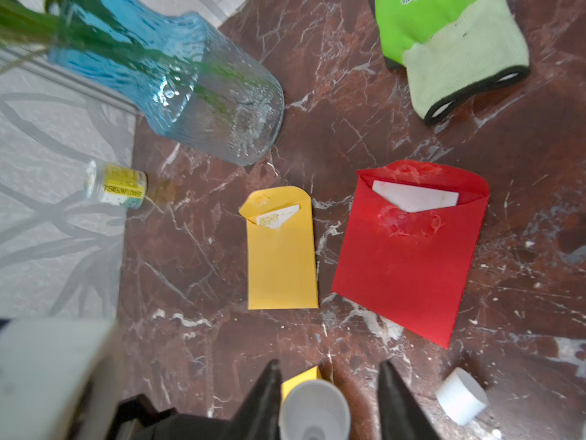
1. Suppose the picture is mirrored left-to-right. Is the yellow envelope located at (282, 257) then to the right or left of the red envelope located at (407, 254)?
Right.
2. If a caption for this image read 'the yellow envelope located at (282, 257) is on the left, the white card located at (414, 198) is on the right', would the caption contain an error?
No.
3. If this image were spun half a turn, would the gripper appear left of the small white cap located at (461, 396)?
No.
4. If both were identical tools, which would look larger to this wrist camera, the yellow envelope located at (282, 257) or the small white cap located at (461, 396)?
The small white cap.
